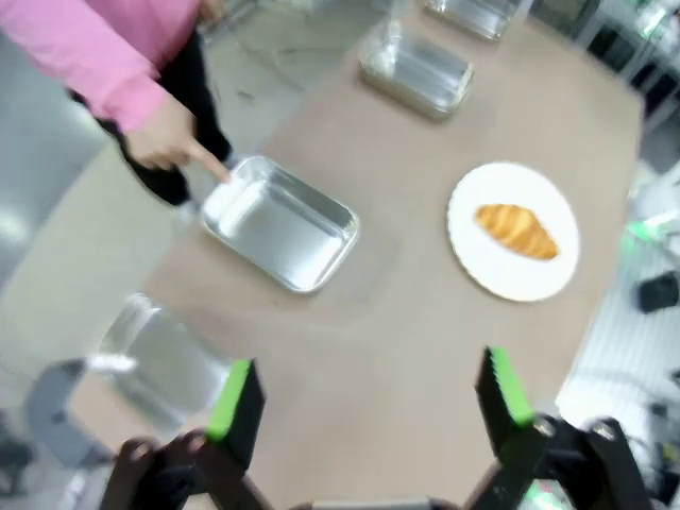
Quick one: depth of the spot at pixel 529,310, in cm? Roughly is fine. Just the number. 52
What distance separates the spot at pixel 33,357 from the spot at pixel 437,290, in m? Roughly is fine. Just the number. 1.65
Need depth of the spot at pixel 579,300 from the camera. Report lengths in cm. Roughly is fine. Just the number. 53
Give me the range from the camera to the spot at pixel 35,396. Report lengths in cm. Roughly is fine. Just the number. 80
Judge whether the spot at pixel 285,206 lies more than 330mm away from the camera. Yes.
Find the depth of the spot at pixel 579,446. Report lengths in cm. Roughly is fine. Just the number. 8
